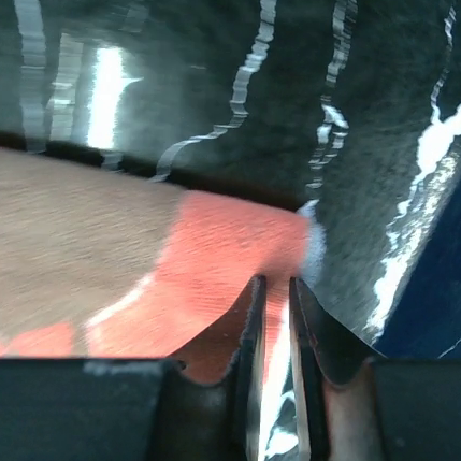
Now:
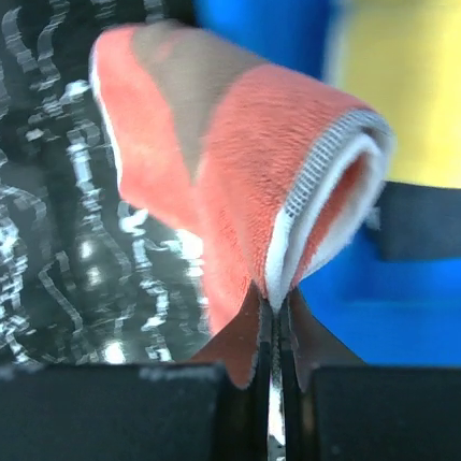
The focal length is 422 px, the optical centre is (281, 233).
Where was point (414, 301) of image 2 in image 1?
out of view
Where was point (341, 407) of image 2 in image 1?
on the gripper
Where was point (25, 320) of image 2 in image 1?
out of view
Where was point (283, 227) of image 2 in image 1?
moved
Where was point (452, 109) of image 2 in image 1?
out of view
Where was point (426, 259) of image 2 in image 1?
out of view
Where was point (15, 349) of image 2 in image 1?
out of view
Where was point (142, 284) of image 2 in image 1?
out of view
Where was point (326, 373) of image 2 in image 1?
on the gripper
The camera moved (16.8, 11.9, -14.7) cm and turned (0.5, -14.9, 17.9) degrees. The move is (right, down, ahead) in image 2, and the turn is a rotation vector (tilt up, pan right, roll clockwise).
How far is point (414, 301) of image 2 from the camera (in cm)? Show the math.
Match in image 1: out of view, so can't triangulate
Depth by eye ≈ 33.3 cm
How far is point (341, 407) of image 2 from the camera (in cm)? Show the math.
Match in image 1: it moves with the camera, so can't triangulate
Depth by eye ≈ 3.2 cm
